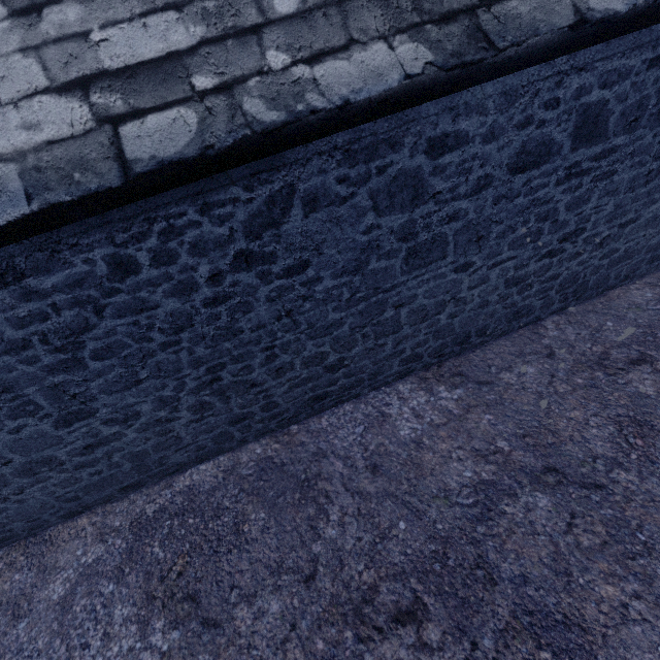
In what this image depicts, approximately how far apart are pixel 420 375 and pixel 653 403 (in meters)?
2.12

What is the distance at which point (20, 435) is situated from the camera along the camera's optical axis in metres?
2.81

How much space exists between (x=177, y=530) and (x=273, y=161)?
3436mm

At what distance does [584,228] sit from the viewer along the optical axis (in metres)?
3.45

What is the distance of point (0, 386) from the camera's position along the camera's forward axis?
98.9 inches

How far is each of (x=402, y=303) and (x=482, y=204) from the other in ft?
3.63

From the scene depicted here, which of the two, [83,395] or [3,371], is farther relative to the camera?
[83,395]

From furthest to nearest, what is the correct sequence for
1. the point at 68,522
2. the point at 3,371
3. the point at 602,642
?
the point at 68,522, the point at 3,371, the point at 602,642

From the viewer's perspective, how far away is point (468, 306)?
3.59 metres

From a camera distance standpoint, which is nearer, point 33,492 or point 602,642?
point 602,642

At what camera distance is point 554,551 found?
8.04 ft

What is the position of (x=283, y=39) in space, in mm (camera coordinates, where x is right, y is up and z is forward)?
(-289, 1789, 2033)

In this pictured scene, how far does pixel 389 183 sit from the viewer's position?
2.53 meters

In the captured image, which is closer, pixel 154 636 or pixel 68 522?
pixel 154 636

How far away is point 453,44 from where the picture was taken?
2.05 metres

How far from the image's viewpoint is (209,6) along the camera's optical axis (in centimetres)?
205

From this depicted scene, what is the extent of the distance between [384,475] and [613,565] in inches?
67.4

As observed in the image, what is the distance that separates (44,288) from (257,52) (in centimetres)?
205

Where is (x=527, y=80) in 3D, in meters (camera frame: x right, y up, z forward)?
(1.45, 1.83, 2.43)

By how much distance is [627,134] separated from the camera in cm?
294

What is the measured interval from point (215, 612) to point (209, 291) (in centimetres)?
258

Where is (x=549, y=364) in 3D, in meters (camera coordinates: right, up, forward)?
(2.42, -0.38, 3.64)

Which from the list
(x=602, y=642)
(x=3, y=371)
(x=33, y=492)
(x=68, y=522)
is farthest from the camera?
(x=68, y=522)
